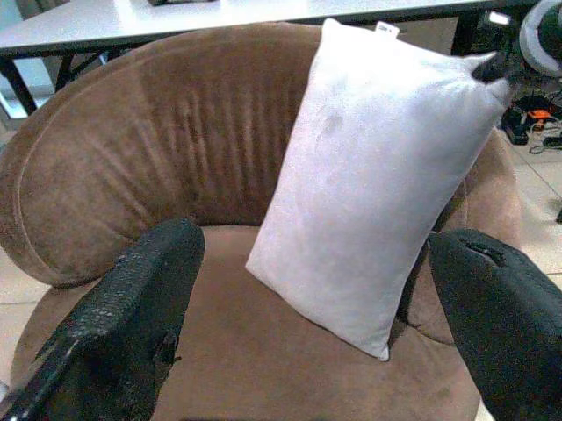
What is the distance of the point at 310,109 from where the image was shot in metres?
0.49

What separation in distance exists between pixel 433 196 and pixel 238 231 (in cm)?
42.3

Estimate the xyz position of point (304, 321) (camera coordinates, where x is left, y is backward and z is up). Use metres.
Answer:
(-0.034, -0.556, -0.174)

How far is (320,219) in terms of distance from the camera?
1.599 feet

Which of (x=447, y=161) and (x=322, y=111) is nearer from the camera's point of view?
(x=447, y=161)

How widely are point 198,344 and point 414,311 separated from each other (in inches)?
13.05

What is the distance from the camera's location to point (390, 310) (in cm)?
50.1

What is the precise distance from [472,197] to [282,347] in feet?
1.10

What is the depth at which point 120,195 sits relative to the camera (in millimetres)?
670

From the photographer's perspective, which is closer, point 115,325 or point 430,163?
point 115,325

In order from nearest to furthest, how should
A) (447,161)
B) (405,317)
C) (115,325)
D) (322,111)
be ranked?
(115,325)
(447,161)
(322,111)
(405,317)

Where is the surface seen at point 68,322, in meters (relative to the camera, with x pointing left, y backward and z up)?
(0.037, -0.061, -0.019)

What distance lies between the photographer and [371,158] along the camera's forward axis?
43.4 cm

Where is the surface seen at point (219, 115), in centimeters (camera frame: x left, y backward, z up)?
(11.8, -66.2, 17.6)

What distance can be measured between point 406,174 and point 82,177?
537 mm

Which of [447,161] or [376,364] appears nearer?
[447,161]

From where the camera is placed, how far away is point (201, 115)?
0.67 meters

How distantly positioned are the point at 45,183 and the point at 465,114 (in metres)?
0.63

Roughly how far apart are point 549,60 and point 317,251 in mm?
326

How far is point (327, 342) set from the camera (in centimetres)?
52.7

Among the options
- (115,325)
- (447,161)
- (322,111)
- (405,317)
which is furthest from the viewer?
(405,317)

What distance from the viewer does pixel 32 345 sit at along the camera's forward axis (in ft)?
1.91

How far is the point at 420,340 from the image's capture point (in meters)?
0.53
